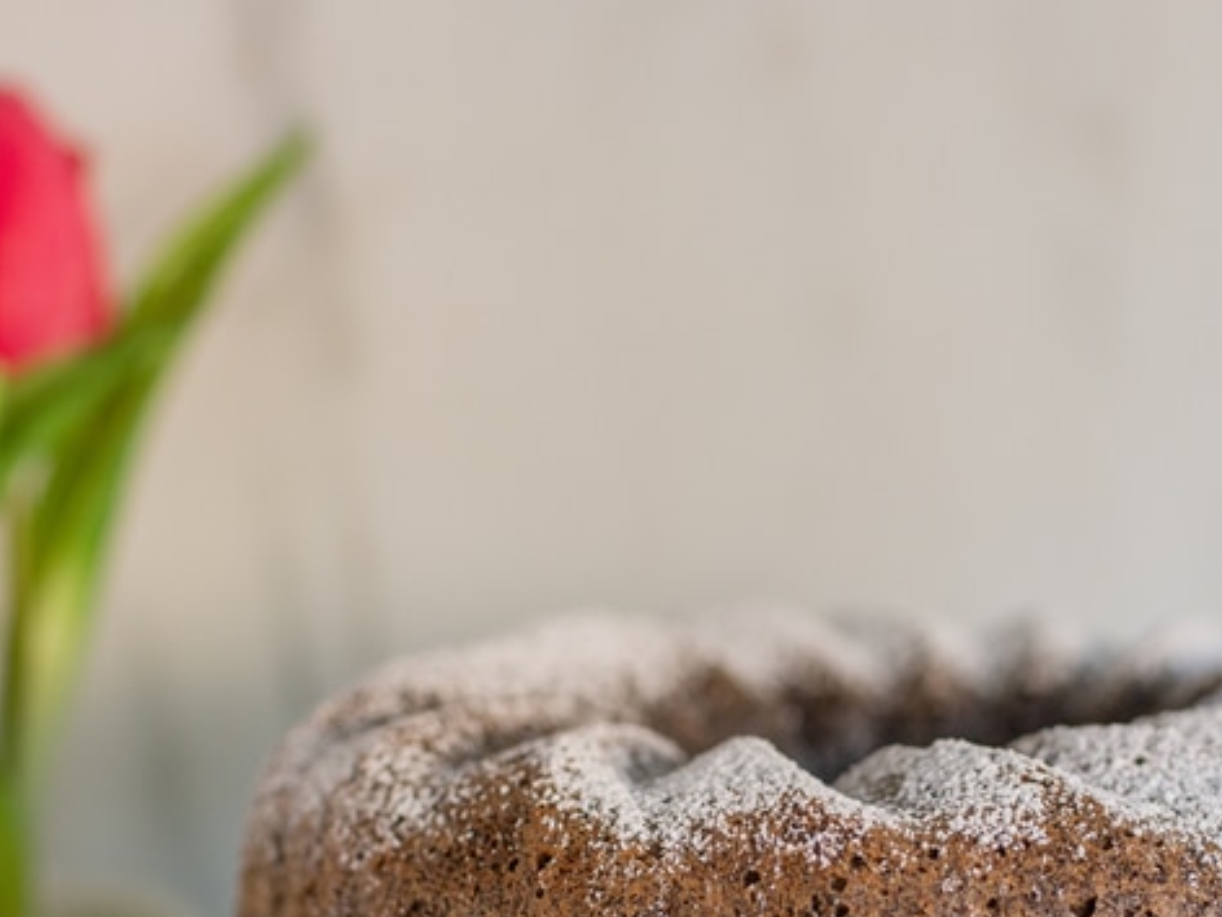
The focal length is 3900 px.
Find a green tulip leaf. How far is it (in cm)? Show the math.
Location: (110, 454)
Opposite edges: (11, 760), (296, 133)
Size in the image = √((296 - 11)² + (760 - 133)²) = 689 px
Physical size ≈ 15.0 cm
Distance = focal length · physical size / size in the image = 3900 · 15.0 / 689 = 84.9 cm
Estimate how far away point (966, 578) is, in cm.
91.4
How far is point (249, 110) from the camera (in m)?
0.913
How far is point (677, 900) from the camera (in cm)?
62.0
